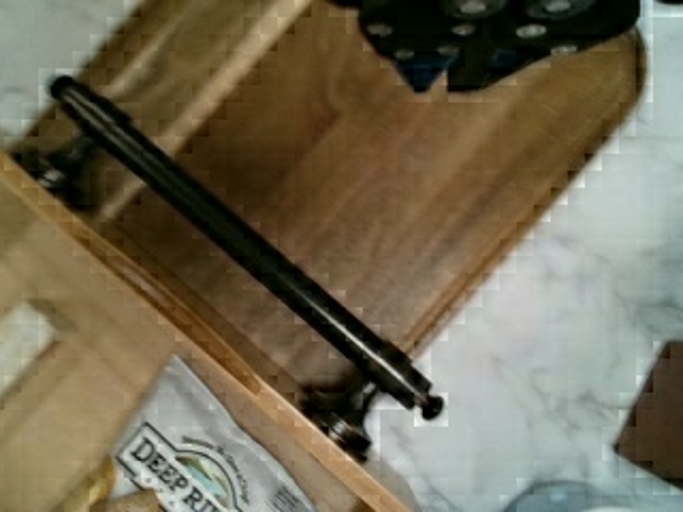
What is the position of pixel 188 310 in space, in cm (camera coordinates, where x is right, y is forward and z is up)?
(-8.6, 36.7, -3.1)

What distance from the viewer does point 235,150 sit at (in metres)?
0.454

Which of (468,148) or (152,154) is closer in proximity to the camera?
(152,154)

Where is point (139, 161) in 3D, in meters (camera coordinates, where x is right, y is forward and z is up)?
(-0.119, 0.382, 0.056)

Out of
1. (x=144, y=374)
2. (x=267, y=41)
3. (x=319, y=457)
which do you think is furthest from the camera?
(x=267, y=41)

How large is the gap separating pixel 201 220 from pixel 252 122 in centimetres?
10.5

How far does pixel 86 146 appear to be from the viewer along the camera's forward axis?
384mm

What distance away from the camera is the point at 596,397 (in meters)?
0.461

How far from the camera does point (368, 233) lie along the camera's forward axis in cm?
44.9

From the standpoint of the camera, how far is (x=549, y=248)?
1.524 feet

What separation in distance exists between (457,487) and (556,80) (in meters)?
0.286

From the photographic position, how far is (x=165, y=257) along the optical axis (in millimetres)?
447

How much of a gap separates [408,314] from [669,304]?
182mm

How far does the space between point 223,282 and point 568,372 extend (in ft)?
0.803

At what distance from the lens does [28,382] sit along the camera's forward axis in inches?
16.84

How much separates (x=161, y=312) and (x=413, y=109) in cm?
22.3

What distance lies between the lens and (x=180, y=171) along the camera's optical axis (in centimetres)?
38.7

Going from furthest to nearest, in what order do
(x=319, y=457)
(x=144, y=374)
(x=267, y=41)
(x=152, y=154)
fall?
(x=267, y=41) → (x=144, y=374) → (x=152, y=154) → (x=319, y=457)

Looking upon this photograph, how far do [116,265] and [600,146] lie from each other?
0.323m

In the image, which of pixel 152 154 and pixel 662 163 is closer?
pixel 152 154

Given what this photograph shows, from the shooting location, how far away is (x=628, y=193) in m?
0.470

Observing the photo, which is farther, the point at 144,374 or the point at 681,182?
the point at 681,182

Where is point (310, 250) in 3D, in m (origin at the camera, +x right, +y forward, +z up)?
(-0.021, 0.448, 0.004)
